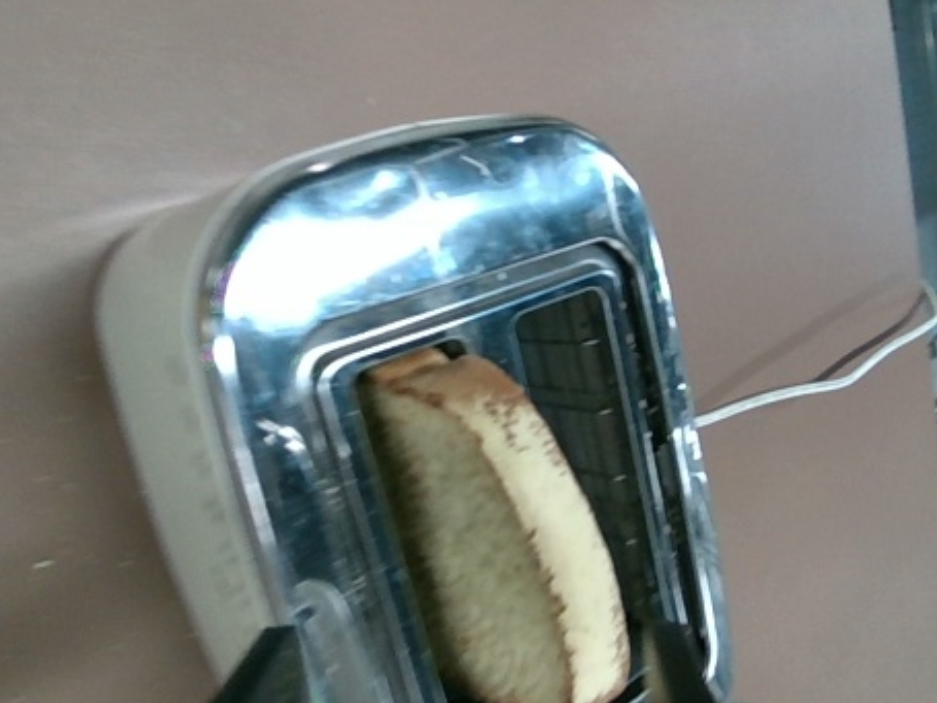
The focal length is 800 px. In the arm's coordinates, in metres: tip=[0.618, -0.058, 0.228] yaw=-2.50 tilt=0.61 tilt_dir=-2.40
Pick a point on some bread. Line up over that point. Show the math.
Bread: at (493, 547)
Going straight down, the gripper lands at: (369, 585)
Error right in the picture ≈ 0.021 m
Error up in the picture ≈ 0.013 m
Picture right, in the arm's axes = (cos(yaw), sin(yaw)) = (cos(-2.50), sin(-2.50)) = (-0.801, -0.598)
Picture up, in the arm's axes = (-sin(yaw), cos(yaw)) = (0.598, -0.801)
Move = error right × picture right + error up × picture up = 0.021 × (-0.801, -0.598) + 0.013 × (0.598, -0.801) = (-0.009, -0.023) m
Target = tip + move = (0.618, -0.058) + (-0.009, -0.023) = (0.609, -0.081) m
Distance to move = √((-0.009)² + (-0.023)²) = 0.025 m
Already lined up (within 0.02 m)? 0.025 ≥ 0.02, so no
